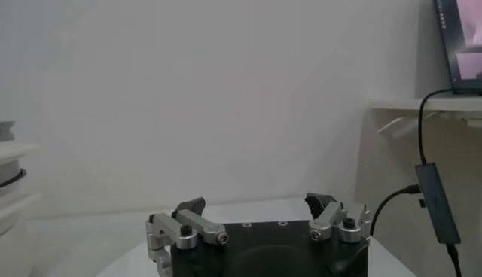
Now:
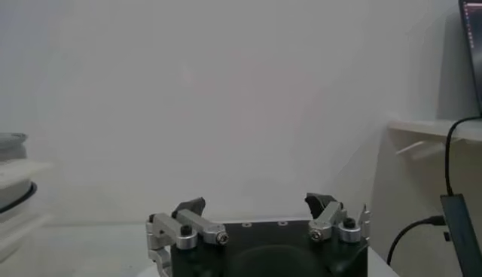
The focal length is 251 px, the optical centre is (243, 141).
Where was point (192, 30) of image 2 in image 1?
[174, 17]
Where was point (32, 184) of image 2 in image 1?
[22, 170]
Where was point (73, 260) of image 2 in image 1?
[66, 245]
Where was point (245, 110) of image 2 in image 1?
[230, 94]
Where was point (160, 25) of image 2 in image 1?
[142, 12]
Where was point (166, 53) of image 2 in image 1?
[149, 41]
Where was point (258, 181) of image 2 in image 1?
[246, 164]
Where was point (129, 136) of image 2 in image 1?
[116, 124]
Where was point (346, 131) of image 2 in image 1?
[329, 112]
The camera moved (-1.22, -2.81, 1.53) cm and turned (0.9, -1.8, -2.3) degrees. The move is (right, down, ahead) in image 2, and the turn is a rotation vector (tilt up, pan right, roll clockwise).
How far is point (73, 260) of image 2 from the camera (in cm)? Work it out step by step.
Same point in image 1: (66, 245)
Lens distortion: small
Without the rotation = (66, 245) rotated by (-0.9, 1.8, 2.3) degrees = (72, 240)
Shift in y = 240 − 260 = -20 px
Pixels from centre = 240 − 141 = 99 px
Depth = (focal length × move down − pixels from centre × move ahead) / shift = (251 × (-2.81) − 99 × 1.53) / (-20) = (-705.31 − 151.47) / (-20) = -856.78 / (-20) = 42.8 cm
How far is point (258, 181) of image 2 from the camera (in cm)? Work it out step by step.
Same point in image 1: (246, 164)
Lens distortion: small
Without the rotation = (246, 164) rotated by (-0.9, 1.8, 2.3) degrees = (253, 168)
Shift in y = 168 − 181 = -13 px
Pixels from centre = 168 − 141 = 27 px
Depth = (focal length × move down − pixels from centre × move ahead) / shift = (251 × (-2.81) − 27 × 1.53) / (-13) = (-705.31 − 41.31) / (-13) = -746.62 / (-13) = 57.4 cm
